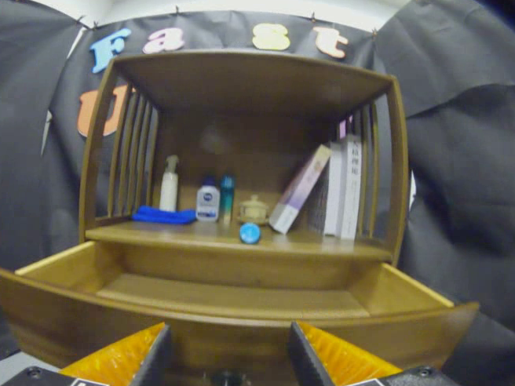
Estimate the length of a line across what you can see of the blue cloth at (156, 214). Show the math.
Real span ≈ 14.8 cm
Edge pixels: (134, 213), (195, 217)
Apparent span = √((195 - 134)² + (217 - 213)²) = 61 px
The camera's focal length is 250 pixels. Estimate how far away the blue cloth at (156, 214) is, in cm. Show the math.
Depth = focal length × real span / apparent span = 250 × 14.8 / 61 = 60.7 cm
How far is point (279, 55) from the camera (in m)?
0.342
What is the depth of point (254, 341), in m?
0.144
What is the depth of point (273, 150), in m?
0.694
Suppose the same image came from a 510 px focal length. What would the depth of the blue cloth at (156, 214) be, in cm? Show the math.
Depth = focal length × real span / apparent span = 510 × 14.8 / 61 = 123.7 cm
